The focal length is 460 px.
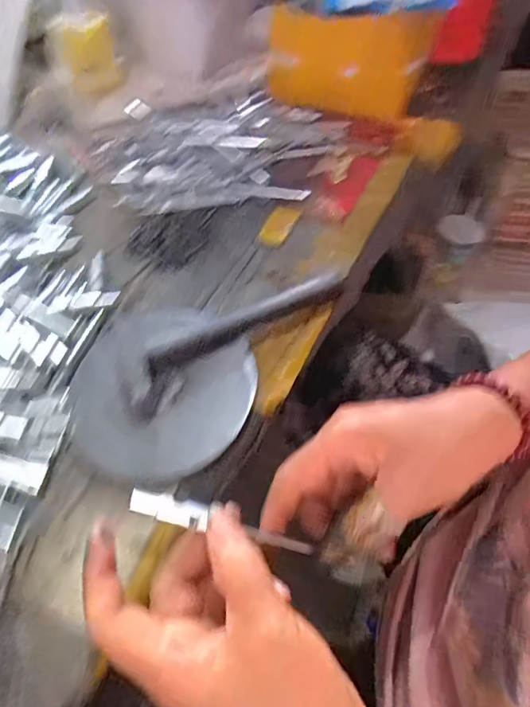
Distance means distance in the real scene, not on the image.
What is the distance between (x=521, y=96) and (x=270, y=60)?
1.185 metres

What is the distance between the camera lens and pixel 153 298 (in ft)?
1.208

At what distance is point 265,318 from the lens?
0.341 metres

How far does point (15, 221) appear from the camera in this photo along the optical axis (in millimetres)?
408

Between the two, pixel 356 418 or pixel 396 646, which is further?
pixel 396 646

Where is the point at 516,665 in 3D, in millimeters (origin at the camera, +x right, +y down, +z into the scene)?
(124, 154, 227)

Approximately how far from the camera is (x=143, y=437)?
0.967 feet

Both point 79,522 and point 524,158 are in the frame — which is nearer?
point 79,522

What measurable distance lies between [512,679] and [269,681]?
0.126m

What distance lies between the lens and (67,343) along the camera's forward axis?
0.326 metres

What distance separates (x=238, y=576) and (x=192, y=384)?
0.128 meters

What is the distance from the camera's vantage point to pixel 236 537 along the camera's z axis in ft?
0.767

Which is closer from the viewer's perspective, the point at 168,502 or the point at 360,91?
the point at 168,502

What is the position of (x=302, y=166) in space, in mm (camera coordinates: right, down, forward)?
(37, -187, 456)

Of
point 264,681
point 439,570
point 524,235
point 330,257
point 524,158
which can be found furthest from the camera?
point 524,235

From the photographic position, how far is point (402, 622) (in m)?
0.339

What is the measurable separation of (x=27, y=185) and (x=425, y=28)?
1.378 feet

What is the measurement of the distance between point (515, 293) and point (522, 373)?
3.661 ft

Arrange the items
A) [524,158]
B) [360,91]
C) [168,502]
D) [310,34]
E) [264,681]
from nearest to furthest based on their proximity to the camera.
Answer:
1. [264,681]
2. [168,502]
3. [310,34]
4. [360,91]
5. [524,158]

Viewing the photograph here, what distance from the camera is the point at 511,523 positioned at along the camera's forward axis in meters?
0.275

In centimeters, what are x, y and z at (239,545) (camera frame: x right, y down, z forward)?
(-1.3, 9.7, 23.0)

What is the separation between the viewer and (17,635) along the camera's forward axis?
242 mm

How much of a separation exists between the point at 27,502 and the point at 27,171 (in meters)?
0.319
